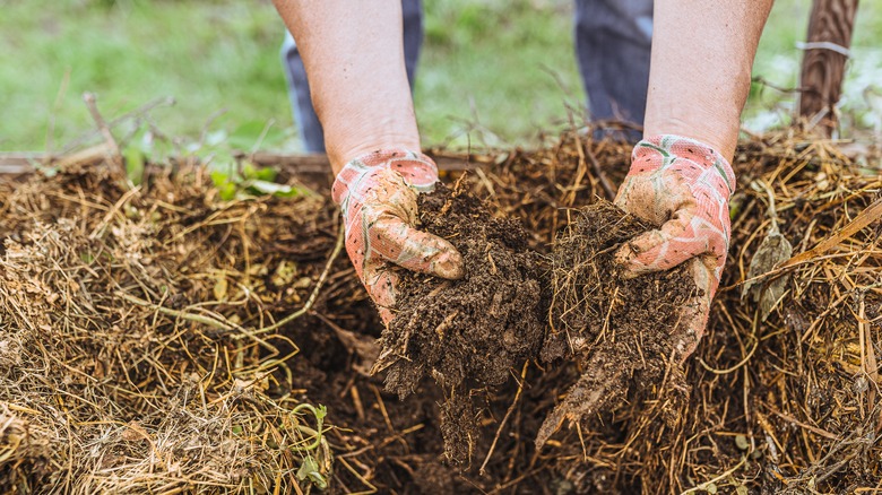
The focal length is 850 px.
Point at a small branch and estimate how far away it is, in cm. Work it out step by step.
Pixel: (506, 418)
Edges: (481, 475), (529, 362)
Size in the image = sqrt((529 - 481)**2 + (475 - 362)**2) = 123 px
True size ~ 10.1 cm
Distance = focal length * true size / size in the image = 850 * 10.1 / 123 = 69.8 cm
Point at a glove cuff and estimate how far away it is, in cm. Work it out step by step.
Pixel: (381, 159)
Edges: (334, 181), (437, 165)
Size in the image = sqrt((437 - 334)**2 + (181 - 165)**2) = 104 px
True size ~ 9.1 cm
Distance = focal length * true size / size in the image = 850 * 9.1 / 104 = 74.4 cm
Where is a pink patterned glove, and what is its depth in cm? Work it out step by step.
Pixel: (681, 215)
Edges: (669, 136), (694, 348)
Size in the image = sqrt((694 - 669)**2 + (348 - 136)**2) = 213 px
True size ~ 16.7 cm
Distance = focal length * true size / size in the image = 850 * 16.7 / 213 = 66.6 cm
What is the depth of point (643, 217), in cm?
68.5
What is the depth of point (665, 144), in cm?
70.5
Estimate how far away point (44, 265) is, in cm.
73.8
